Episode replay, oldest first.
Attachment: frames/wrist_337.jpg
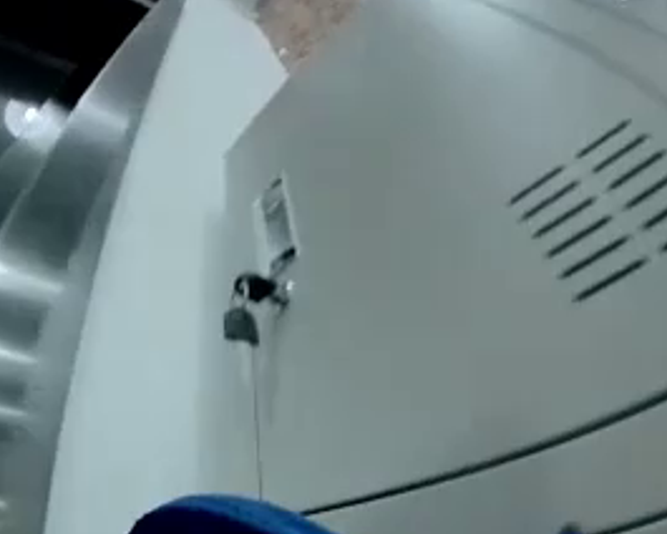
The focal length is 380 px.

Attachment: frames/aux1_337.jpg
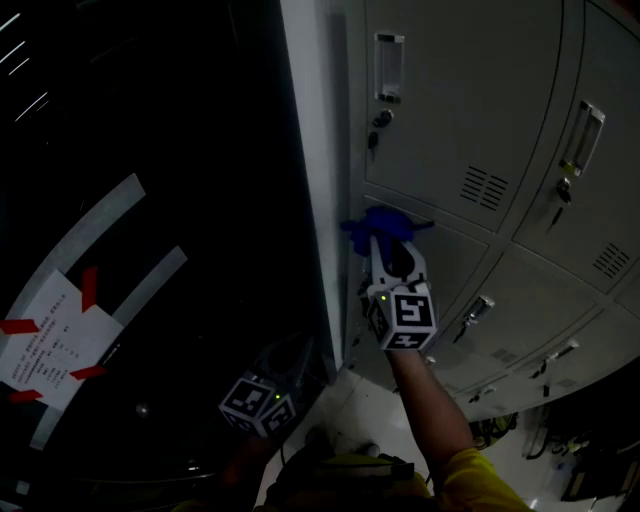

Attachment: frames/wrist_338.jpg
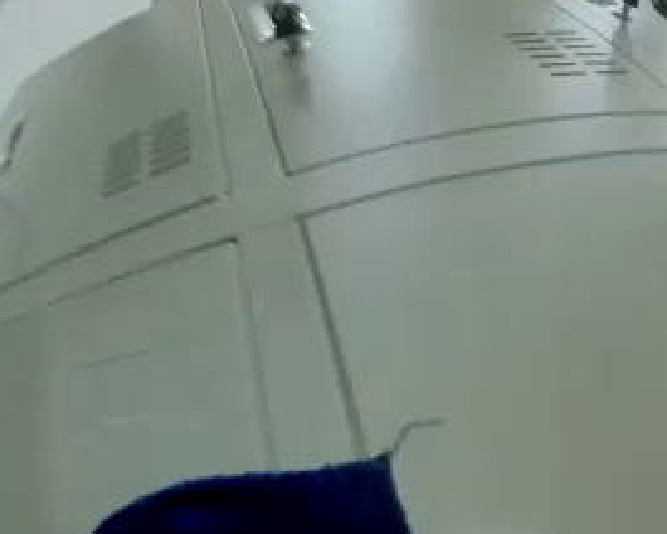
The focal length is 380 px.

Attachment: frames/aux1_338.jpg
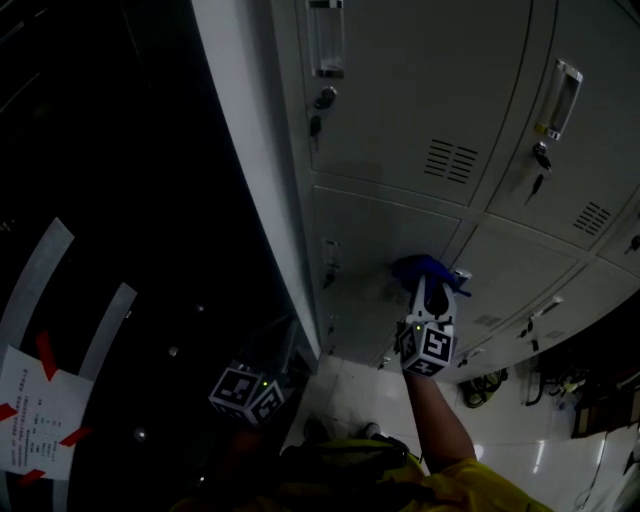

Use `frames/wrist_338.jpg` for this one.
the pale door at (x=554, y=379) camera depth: 126 millimetres.
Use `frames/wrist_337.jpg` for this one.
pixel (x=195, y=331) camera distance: 308 millimetres.
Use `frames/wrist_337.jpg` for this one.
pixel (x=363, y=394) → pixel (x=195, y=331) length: 184 millimetres.
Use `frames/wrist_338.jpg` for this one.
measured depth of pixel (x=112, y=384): 140 millimetres.
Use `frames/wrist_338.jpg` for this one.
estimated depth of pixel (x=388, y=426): 121 millimetres.
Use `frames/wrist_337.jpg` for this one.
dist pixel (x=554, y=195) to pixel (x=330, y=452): 155 millimetres.
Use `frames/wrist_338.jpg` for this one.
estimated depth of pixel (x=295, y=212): 182 millimetres.
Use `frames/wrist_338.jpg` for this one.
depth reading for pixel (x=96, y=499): 110 millimetres.
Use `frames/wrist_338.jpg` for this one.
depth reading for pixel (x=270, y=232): 176 millimetres.
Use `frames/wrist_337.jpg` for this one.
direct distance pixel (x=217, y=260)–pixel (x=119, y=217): 101 millimetres.
